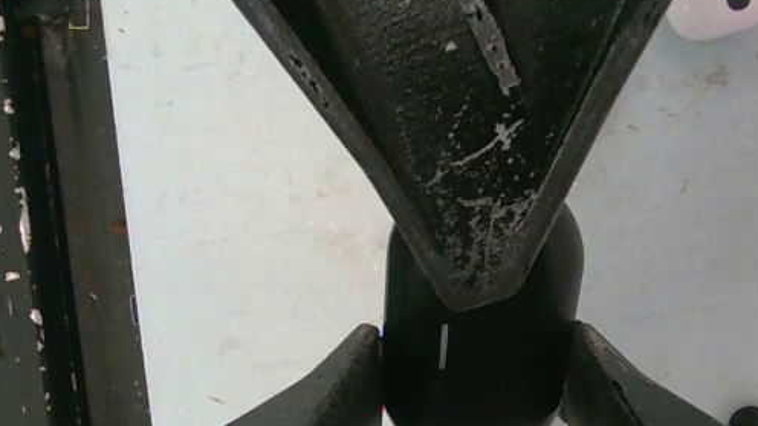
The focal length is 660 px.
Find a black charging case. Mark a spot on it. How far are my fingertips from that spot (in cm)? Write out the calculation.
Where the fingertips would meet: pixel (474, 338), depth ~ 14.9 cm
Black charging case: pixel (482, 380), depth ~ 12.9 cm
Ahead = object depth - fingertip depth = 12.9 - 14.9 = -2.0 cm
Right of the fingertips ~ 0.2 cm
Down from the fingertips ~ 0.6 cm
Total distance = sqrt(ahead**2 + right**2 + down**2) = sqrt((-2.0)**2 + 0.2**2 + 0.6**2) = 2.1 cm
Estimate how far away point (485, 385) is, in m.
0.130
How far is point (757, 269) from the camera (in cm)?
32.0
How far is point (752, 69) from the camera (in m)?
0.318
